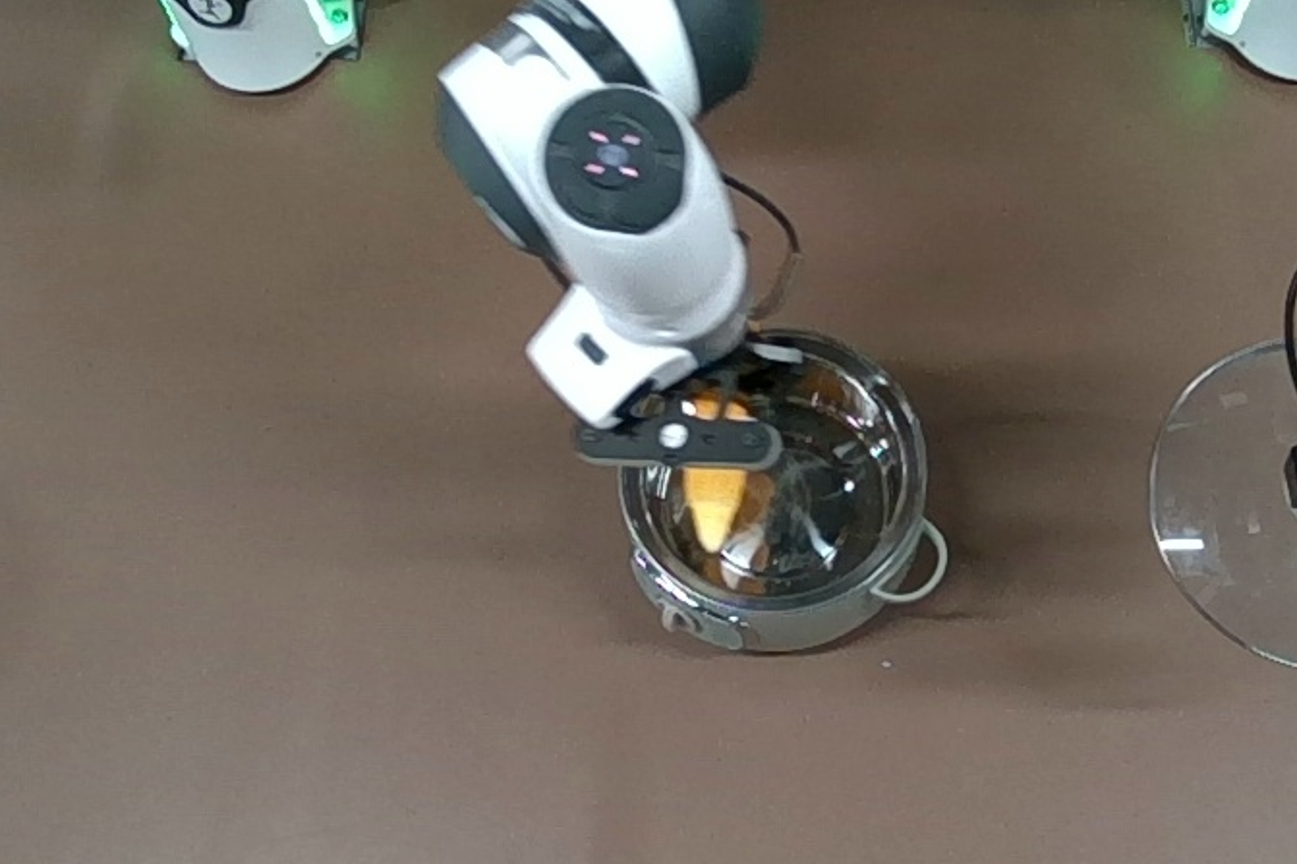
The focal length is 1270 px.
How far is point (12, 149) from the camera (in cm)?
126.9
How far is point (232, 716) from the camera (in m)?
1.065
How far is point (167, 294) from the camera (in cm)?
121.2
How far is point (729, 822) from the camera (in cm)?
102.9
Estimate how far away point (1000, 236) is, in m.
1.210
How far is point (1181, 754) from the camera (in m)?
1.034
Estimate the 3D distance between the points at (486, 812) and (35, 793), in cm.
37.2
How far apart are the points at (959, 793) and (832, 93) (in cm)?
67.9
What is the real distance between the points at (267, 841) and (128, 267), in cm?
57.0
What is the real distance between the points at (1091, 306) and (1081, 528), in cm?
21.9
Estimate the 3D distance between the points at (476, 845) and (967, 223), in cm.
71.0
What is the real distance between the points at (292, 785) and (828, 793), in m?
0.440
